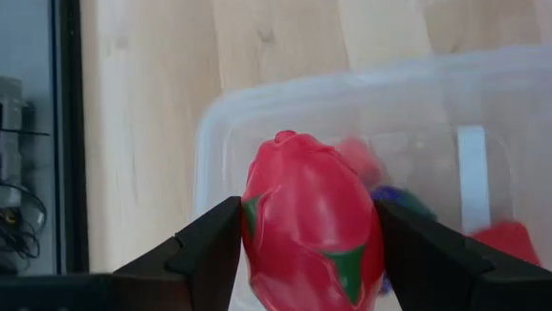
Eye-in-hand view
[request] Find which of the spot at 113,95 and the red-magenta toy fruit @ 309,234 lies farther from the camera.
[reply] The spot at 113,95 is the farther one.
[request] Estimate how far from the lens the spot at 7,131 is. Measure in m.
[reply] Depth: 1.868 metres.
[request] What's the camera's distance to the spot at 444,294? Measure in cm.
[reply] It's roughly 6.6 centimetres from the lens.
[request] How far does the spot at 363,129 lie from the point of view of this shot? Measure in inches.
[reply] Around 7.1 inches.
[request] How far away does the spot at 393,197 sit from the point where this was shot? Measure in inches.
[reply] It's about 5.3 inches away.
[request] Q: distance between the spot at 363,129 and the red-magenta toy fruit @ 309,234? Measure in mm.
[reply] They're about 111 millimetres apart.
